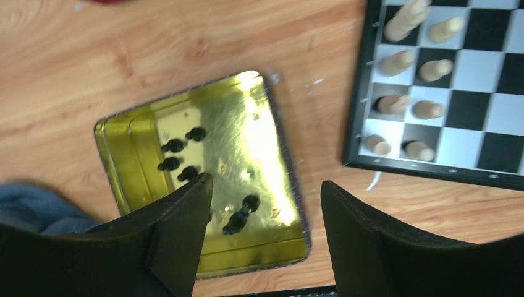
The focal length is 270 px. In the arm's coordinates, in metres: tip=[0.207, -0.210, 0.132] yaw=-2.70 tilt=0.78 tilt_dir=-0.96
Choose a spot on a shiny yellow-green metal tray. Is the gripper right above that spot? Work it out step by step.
Shiny yellow-green metal tray: at (243, 153)
Going straight down, the gripper lands at: (281, 164)
Gap right in the image ≈ -0.045 m
Gap up in the image ≈ 0.001 m
Image right, in the arm's axes = (cos(yaw), sin(yaw)) = (cos(-2.70), sin(-2.70)) = (-0.904, -0.427)
Image up, in the arm's axes = (-sin(yaw), cos(yaw)) = (0.427, -0.904)
Move = gap right · image right + gap up · image up = -0.045 · (-0.904, -0.427) + 0.001 · (0.427, -0.904) = (0.041, 0.018) m
Goal = tip + move = (0.207, -0.210) + (0.041, 0.018) = (0.248, -0.192) m
Length of the move = √(0.041² + 0.018²) = 0.045 m
Lined up (within 0.02 m)? 0.045 ≥ 0.02, so no
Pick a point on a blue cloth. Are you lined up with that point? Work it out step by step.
Blue cloth: at (35, 210)
Going straight down, the gripper lands at: (281, 164)
Gap right in the image ≈ -0.297 m
Gap up in the image ≈ -0.076 m
Image right, in the arm's axes = (cos(yaw), sin(yaw)) = (cos(-2.70), sin(-2.70)) = (-0.904, -0.427)
Image up, in the arm's axes = (-sin(yaw), cos(yaw)) = (0.427, -0.904)
Move = gap right · image right + gap up · image up = -0.297 · (-0.904, -0.427) + (-0.076) · (0.427, -0.904) = (0.236, 0.196) m
Goal = tip + move = (0.207, -0.210) + (0.236, 0.196) = (0.443, -0.014) m
Length of the move = √(0.236² + 0.196²) = 0.307 m
Lined up (within 0.02 m)? 0.307 ≥ 0.02, so no
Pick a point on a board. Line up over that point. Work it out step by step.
Board: at (474, 137)
Going straight down, the gripper lands at: (281, 164)
Gap right in the image ≈ 0.160 m
Gap up in the image ≈ 0.024 m
Image right, in the arm's axes = (cos(yaw), sin(yaw)) = (cos(-2.70), sin(-2.70)) = (-0.904, -0.427)
Image up, in the arm's axes = (-sin(yaw), cos(yaw)) = (0.427, -0.904)
Move = gap right · image right + gap up · image up = 0.160 · (-0.904, -0.427) + 0.024 · (0.427, -0.904) = (-0.134, -0.090) m
Goal = tip + move = (0.207, -0.210) + (-0.134, -0.090) = (0.073, -0.300) m
Length of the move = √((-0.134)² + (-0.090)²) = 0.161 m
Already lined up (within 0.02 m)? 0.161 ≥ 0.02, so no
